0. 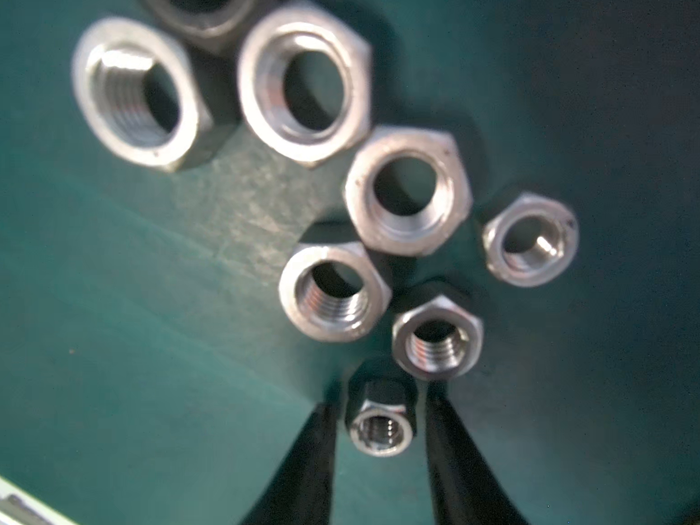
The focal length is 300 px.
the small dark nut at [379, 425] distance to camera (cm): 9.0
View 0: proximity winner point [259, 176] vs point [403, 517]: point [259, 176]
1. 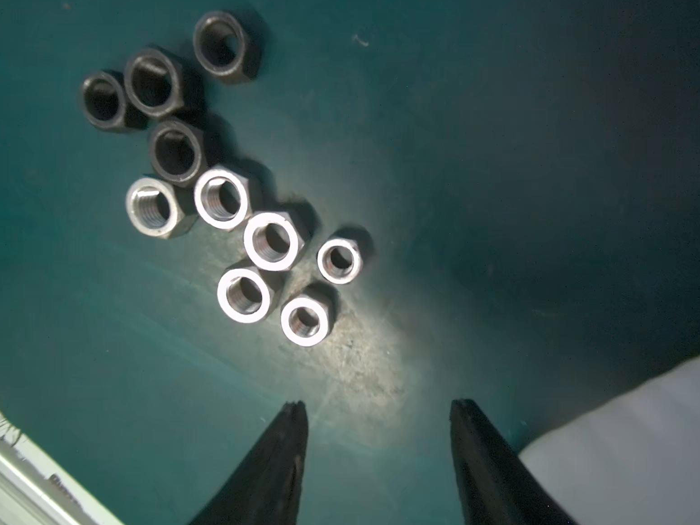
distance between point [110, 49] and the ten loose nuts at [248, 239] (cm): 9.3
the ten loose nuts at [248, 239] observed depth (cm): 12.9
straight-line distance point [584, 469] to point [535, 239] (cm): 8.4
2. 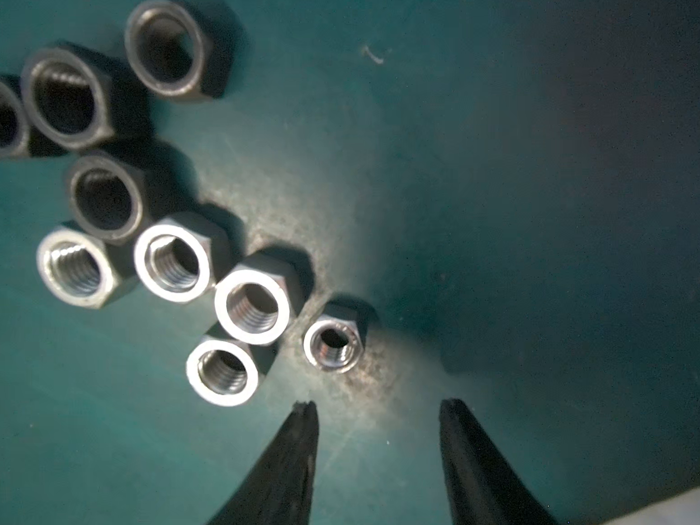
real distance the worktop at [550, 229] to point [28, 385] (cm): 19.4
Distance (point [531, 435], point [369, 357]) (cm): 6.6
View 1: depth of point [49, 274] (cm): 15.8
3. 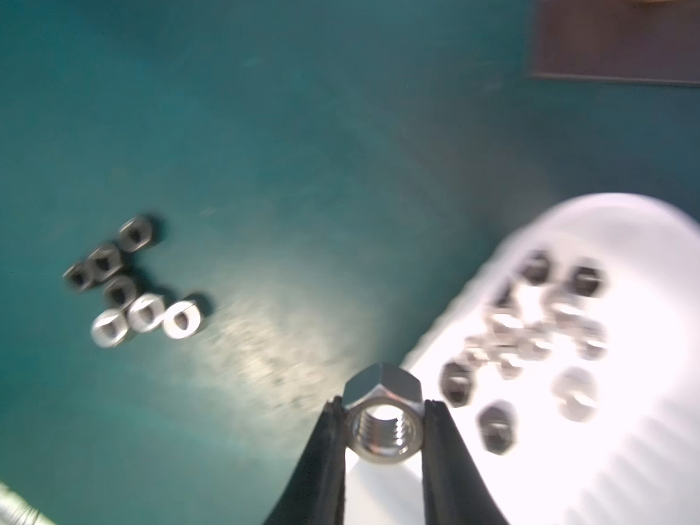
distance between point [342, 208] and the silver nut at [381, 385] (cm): 15.2
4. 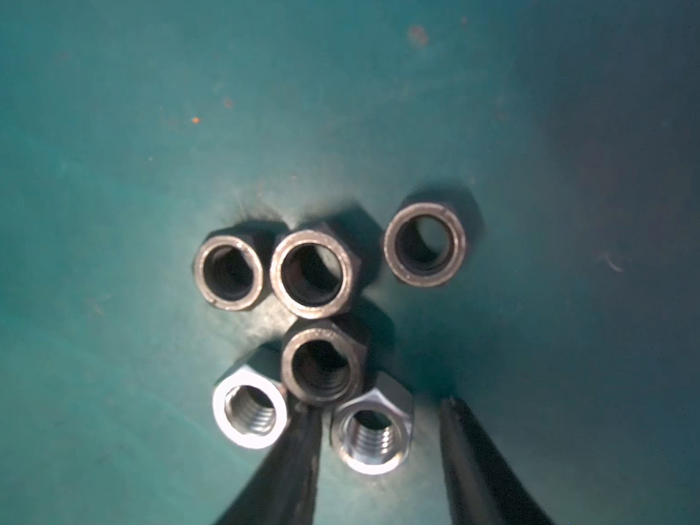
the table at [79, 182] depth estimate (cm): 10.2
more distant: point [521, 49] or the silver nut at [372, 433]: silver nut at [372, 433]
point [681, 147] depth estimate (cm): 7.0
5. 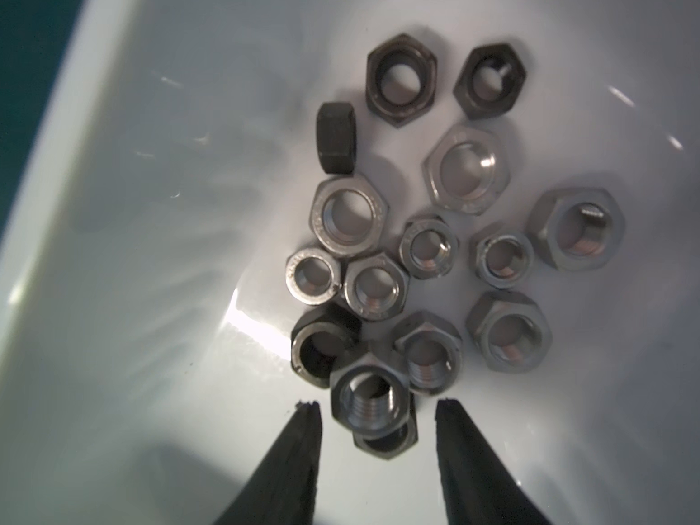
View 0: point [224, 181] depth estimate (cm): 7.3
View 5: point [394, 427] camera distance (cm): 10.0
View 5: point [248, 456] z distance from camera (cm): 12.8
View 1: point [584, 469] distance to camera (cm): 11.1
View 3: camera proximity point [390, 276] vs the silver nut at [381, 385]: silver nut at [381, 385]
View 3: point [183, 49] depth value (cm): 23.1
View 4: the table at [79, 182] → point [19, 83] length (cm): 3.2
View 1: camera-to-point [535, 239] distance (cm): 12.2
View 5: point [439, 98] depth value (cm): 9.6
